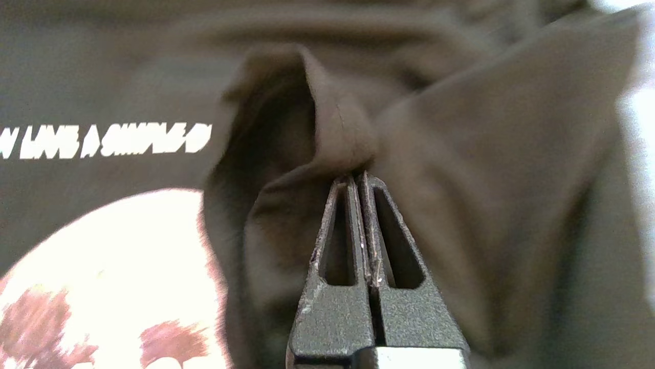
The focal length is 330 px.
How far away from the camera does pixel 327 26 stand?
14.2cm

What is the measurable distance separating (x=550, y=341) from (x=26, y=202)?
194 millimetres

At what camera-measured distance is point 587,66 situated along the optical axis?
0.116 meters

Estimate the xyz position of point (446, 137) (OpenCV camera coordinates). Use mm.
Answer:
(46, -19, 129)

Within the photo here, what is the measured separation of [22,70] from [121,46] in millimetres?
35

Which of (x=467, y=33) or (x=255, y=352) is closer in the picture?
(x=255, y=352)

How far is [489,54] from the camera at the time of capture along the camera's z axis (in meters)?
0.132

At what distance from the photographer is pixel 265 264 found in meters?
0.110

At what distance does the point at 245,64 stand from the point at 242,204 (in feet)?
0.194

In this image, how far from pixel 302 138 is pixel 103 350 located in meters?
0.099

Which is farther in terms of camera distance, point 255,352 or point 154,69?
point 154,69

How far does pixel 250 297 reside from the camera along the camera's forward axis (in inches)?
4.26

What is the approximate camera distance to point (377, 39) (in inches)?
5.47

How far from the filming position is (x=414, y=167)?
0.127 metres

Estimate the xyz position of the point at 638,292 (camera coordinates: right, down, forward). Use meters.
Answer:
(0.106, 0.037, 0.112)

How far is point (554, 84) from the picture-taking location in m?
0.118

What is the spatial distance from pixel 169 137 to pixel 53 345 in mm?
79

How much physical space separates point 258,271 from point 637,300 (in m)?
0.129

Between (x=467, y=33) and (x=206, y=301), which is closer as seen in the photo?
(x=206, y=301)

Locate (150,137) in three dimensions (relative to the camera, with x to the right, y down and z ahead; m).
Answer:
(-0.067, -0.018, 0.122)

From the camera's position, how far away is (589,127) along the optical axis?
11.5 centimetres
